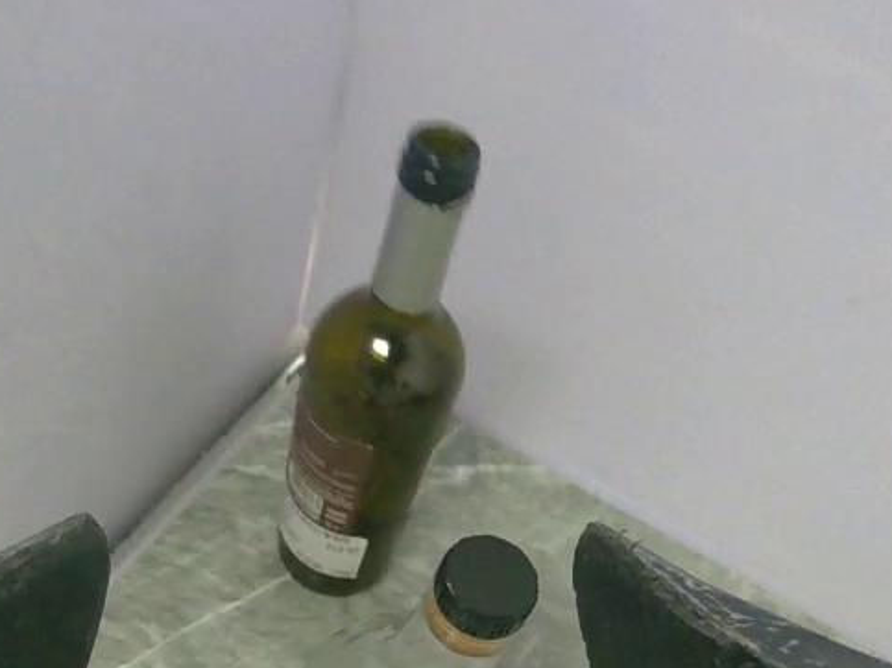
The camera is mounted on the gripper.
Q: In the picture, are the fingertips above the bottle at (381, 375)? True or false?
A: false
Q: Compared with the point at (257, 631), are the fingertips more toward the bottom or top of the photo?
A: top
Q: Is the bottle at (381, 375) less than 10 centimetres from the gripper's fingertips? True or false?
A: false
